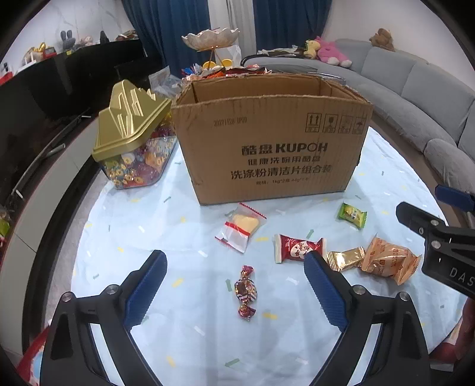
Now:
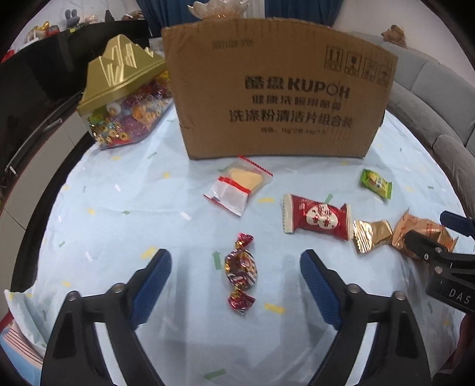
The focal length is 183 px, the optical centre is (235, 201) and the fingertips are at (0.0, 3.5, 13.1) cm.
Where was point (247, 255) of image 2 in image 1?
[249, 281]
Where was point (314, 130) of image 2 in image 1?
[298, 178]
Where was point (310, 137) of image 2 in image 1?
[296, 183]
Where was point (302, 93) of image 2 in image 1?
[288, 154]
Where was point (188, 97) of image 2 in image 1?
[197, 162]
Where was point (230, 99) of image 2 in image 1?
[230, 163]
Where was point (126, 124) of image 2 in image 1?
[139, 168]
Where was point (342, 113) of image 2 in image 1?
[321, 162]
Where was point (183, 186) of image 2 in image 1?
[198, 230]
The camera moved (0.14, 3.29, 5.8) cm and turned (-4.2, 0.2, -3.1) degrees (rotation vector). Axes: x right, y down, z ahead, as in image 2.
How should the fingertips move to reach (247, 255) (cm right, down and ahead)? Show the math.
In image 1: (249, 281)
Lens distortion: too large to triangulate
Depth ≈ 12.3 cm
Right of the camera = (x - centre x) * depth / focal length = (247 - 235) * 12.3 / 183 = 0.8 cm
Down from the camera = (y - centre y) * depth / focal length = (255 - 201) * 12.3 / 183 = 3.6 cm
Offset = (right, down, depth) - fingertips = (0.8, 3.6, 12.3) - (0.0, 3.5, 13.1) = (0.8, 0.1, -0.8) cm
Between the fingers? yes
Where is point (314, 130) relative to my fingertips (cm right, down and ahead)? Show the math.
In image 1: (298, 178)
Lens distortion: too large to triangulate
Depth ≈ 17.1 cm
Right of the camera ≈ 8.4 cm
Down from the camera ≈ -7.5 cm
Offset = (right, down, depth) - fingertips = (8.4, -7.5, 17.1) - (0.0, 3.5, 13.1) = (8.4, -11.0, 4.0) cm
Between the fingers? no
